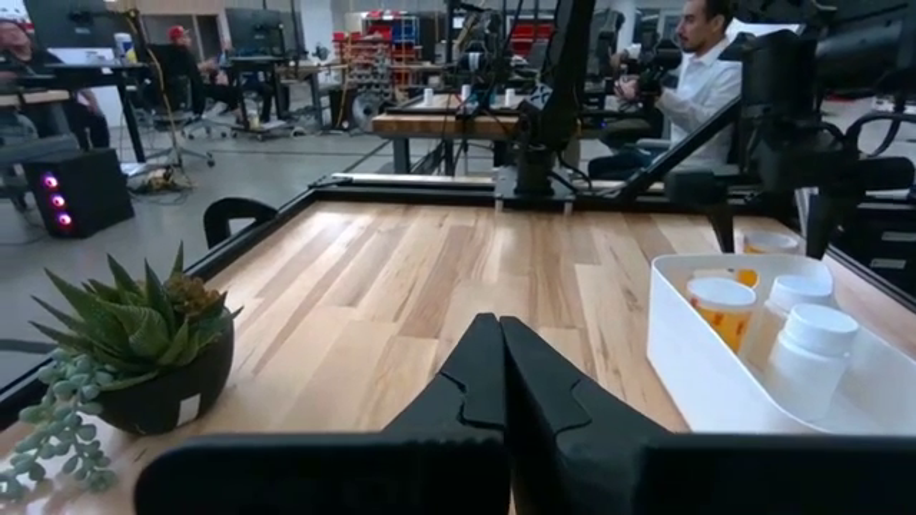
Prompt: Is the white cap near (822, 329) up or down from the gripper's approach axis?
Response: down

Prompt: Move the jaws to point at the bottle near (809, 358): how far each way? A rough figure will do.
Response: 21 cm right; 10 cm down

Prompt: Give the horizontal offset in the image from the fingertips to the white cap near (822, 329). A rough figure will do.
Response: 22 cm right

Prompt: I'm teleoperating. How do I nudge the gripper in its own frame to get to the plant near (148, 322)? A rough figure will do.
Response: 19 cm left; 7 cm down; 14 cm forward

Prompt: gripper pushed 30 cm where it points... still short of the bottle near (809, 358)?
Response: no

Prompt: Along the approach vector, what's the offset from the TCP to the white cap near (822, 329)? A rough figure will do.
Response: 16 cm

